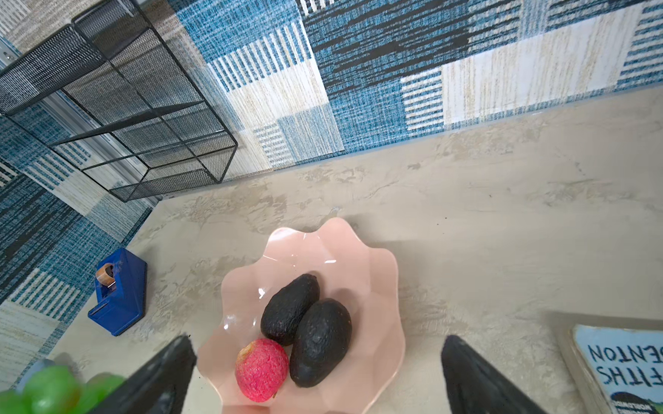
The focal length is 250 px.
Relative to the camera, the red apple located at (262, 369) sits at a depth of 0.27 m.
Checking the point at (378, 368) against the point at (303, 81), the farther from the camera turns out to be the point at (303, 81).
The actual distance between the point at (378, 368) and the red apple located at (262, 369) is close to 0.12 m.
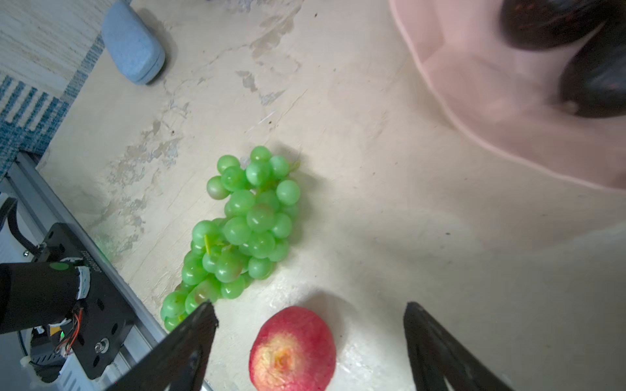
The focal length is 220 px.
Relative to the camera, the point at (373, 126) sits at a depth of 0.19 m.
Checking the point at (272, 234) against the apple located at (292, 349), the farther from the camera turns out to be the point at (272, 234).
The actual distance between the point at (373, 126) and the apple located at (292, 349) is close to 0.17 m.
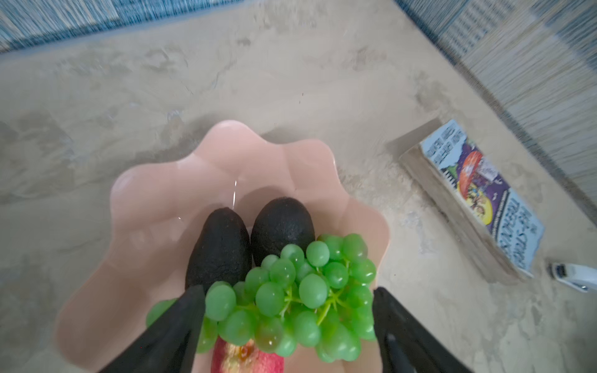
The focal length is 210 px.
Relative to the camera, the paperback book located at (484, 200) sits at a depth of 0.29 m.
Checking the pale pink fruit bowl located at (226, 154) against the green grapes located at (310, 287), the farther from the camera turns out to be the pale pink fruit bowl.
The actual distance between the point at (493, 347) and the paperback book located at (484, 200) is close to 0.17 m.
